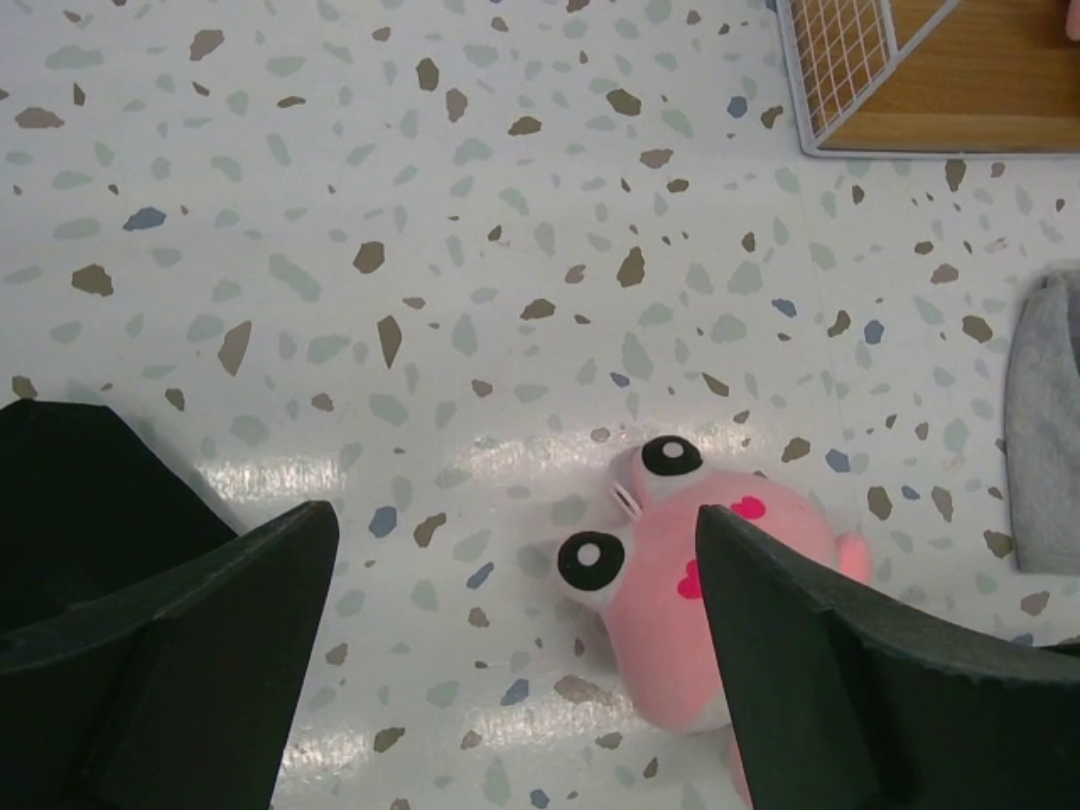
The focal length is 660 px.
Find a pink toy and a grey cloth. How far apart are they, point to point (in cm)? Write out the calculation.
Pink toy: at (631, 572), depth ≈ 26.7 cm
Grey cloth: at (1043, 375), depth ≈ 38.5 cm
Gap across the image ≈ 27.3 cm
Depth gap = 38.5 − 26.7 = 11.8 cm
Distance = √(gap across the image² + depth gap²) = √(27.3² + 11.8²) = 29.7 cm
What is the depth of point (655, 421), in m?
0.349
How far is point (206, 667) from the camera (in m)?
0.090
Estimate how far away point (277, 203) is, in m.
0.335
